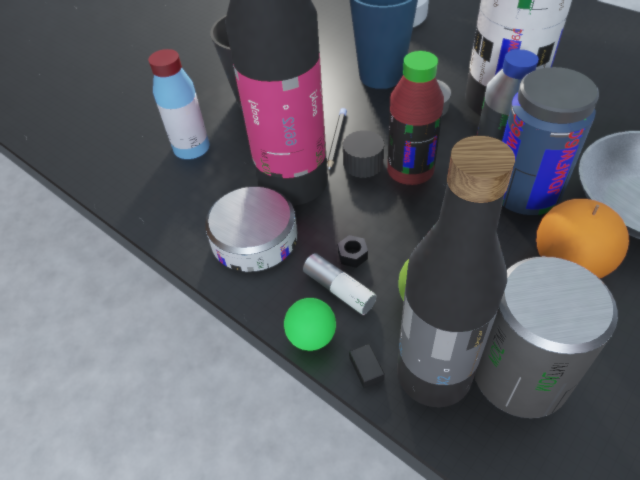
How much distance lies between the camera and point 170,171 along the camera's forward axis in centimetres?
61.3

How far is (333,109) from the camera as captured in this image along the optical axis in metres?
0.67

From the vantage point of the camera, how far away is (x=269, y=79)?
452 mm

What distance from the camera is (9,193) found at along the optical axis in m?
1.73

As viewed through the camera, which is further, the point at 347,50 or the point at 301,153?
the point at 347,50

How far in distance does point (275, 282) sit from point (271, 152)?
0.12 meters

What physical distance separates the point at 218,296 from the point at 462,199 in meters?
0.29

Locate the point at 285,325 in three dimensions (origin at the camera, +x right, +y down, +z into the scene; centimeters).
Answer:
(-2.8, 6.9, 44.5)

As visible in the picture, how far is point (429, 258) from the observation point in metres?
0.31

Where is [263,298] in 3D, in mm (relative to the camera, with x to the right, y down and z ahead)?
(-51, 53, 497)

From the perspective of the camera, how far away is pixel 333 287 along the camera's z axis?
48.2 cm

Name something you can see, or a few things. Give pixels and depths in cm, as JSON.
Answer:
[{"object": "block", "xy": [366, 366], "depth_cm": 43.5}, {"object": "cap", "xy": [363, 153], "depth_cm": 57.1}]

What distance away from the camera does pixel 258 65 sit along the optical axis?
1.455 feet

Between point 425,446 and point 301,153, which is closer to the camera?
point 425,446

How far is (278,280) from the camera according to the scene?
0.51 metres

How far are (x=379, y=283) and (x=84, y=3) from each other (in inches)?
27.99

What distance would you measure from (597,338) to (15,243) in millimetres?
1644

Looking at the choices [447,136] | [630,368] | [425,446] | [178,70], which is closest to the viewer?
[425,446]
